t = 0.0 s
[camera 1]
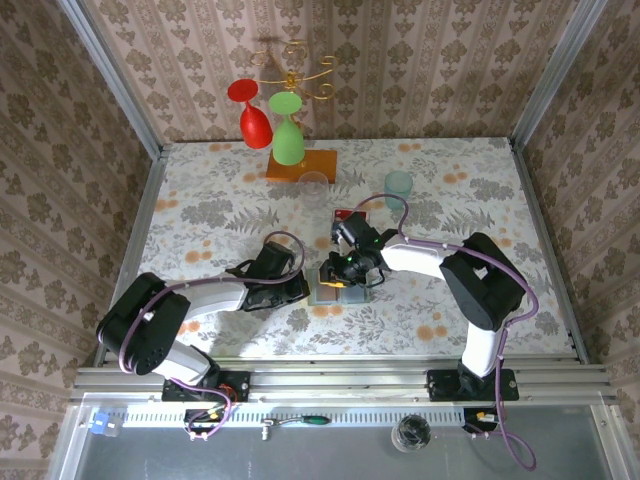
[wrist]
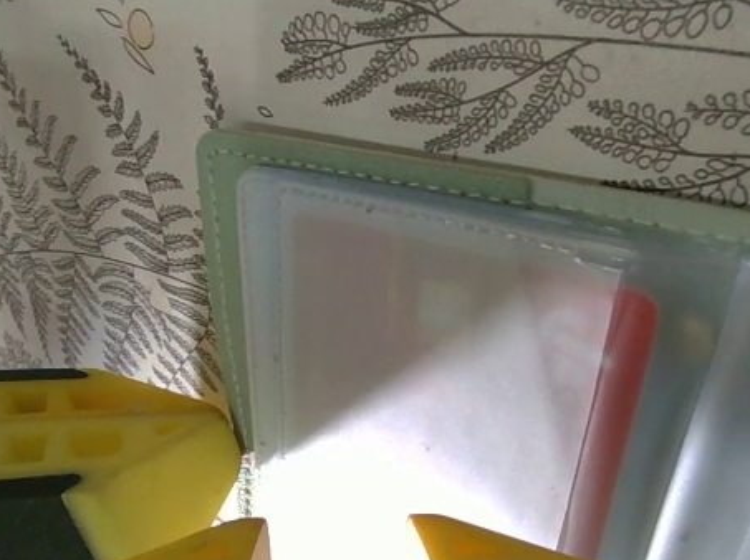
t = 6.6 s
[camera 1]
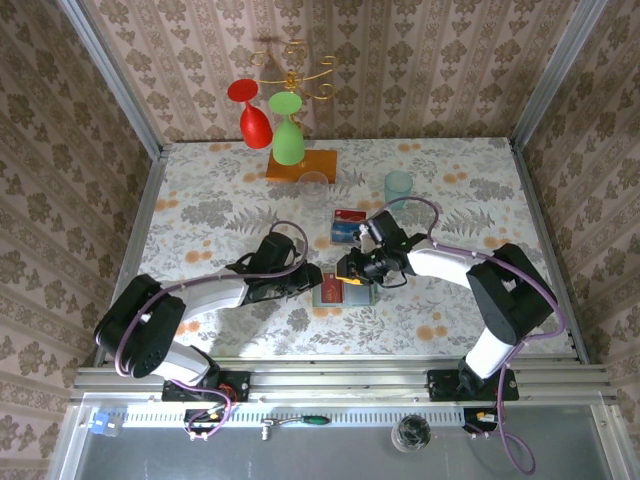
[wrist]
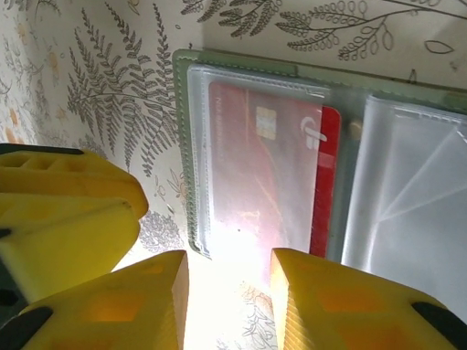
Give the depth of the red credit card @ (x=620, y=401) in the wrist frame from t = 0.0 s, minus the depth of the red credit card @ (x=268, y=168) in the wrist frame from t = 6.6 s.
-47mm
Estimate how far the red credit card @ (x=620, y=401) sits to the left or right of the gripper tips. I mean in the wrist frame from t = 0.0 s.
right by 36mm
